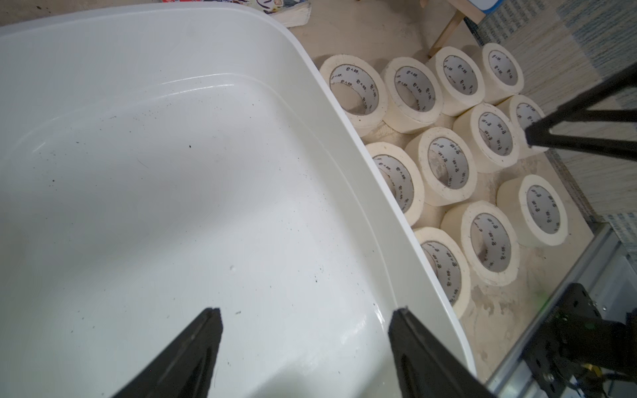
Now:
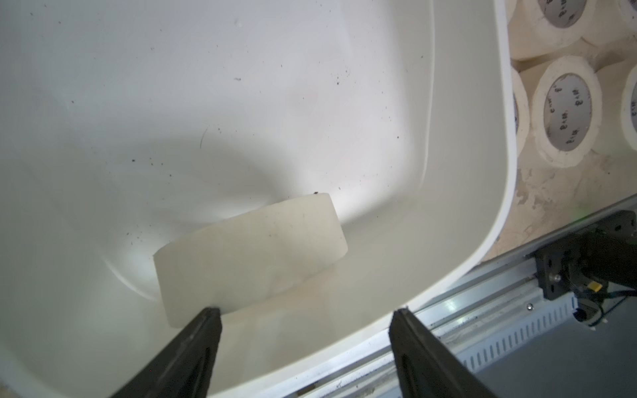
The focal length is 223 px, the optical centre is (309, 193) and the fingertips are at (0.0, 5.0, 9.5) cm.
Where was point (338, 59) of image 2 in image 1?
[314, 262]
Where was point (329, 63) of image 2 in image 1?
[307, 269]
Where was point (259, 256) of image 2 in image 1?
out of view
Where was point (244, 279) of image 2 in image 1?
out of view
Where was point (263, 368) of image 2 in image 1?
out of view
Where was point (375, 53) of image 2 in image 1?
[338, 247]
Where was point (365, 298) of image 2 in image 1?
out of view
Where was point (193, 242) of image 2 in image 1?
out of view
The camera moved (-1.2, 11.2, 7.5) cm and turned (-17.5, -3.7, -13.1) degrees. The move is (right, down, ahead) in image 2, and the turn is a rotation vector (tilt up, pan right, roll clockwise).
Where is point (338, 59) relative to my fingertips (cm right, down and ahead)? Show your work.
Same point in image 1: (314, 262)
Lens distortion: small, but non-square pixels can throw off triangulation
Depth by eye ≈ 20.4 cm
Right of the camera ≈ 2.7 cm
Down from the camera ≈ -11.5 cm
Offset = (right, down, depth) - fingertips = (2.7, -11.5, 20.4) - (0.0, 5.0, 9.5) = (2.7, -16.5, 10.9) cm
Between the fingers? no
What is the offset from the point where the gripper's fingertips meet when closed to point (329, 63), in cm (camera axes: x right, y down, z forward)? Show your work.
Same point in image 1: (307, 269)
Lens distortion: small, but non-square pixels can throw off triangulation
Depth by eye ≈ 20.2 cm
Right of the camera ≈ 1.8 cm
Down from the camera ≈ -11.0 cm
Offset = (right, down, depth) - fingertips = (1.8, -11.0, 20.2) - (0.0, 5.0, 9.5) = (1.8, -16.0, 10.7) cm
Between the fingers? no
